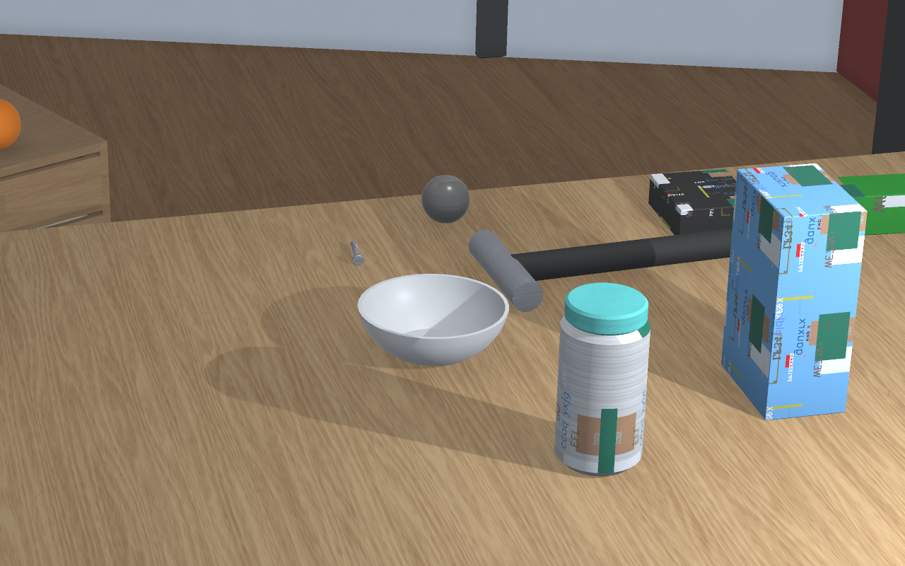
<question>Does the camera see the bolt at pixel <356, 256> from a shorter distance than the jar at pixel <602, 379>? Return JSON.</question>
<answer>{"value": false}</answer>
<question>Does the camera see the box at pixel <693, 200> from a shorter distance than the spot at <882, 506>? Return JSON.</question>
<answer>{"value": false}</answer>
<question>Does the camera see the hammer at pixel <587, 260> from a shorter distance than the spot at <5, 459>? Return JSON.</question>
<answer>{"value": false}</answer>
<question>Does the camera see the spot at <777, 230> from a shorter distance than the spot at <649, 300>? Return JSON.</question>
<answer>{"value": true}</answer>
